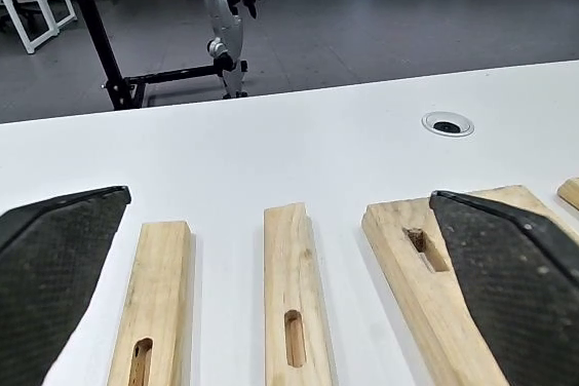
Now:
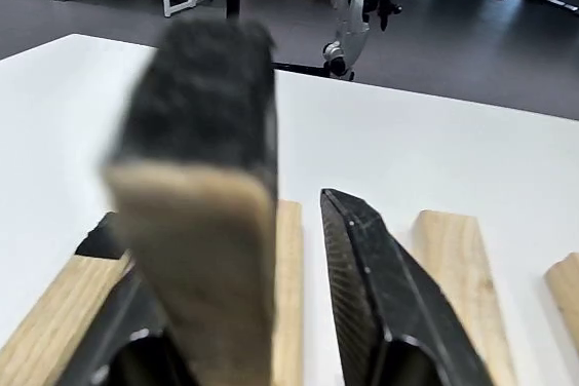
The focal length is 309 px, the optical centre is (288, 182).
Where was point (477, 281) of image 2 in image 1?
[299, 254]
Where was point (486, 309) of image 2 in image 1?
[304, 273]
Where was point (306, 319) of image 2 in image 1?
[182, 332]
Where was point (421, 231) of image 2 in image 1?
[265, 228]
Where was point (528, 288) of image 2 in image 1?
[351, 239]
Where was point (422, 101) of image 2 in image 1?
[274, 99]
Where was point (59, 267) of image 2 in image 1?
out of view
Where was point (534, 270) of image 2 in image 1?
[356, 222]
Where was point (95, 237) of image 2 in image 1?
out of view
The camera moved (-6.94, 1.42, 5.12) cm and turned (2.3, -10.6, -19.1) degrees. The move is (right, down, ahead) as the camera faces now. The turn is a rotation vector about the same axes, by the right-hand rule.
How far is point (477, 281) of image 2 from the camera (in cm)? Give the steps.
Same point in image 1: (299, 254)
Lens distortion: small
Without the rotation = (299, 254) rotated by (-2.3, 10.6, 19.1) degrees = (329, 278)
Disparity in x = 329 - 477 = -148 px
Pixels from centre = 329 - 288 = 41 px
Depth = (focal length · move right - pixels from centre · move ahead) / disparity = (309 · (-6.94) - 41 · 5.12) / (-148) = (-2144.46 - 209.92) / (-148) = -2354.38 / (-148) = 15.9 cm
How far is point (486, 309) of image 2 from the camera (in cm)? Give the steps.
Same point in image 1: (304, 273)
Lens distortion: small
Without the rotation = (304, 273) rotated by (-2.3, 10.6, 19.1) degrees = (328, 298)
Disparity in x = 328 - 486 = -158 px
Pixels from centre = 328 - 288 = 40 px
Depth = (focal length · move right - pixels from centre · move ahead) / disparity = (309 · (-6.94) - 40 · 5.12) / (-158) = (-2144.46 - 204.8) / (-158) = -2349.26 / (-158) = 14.9 cm
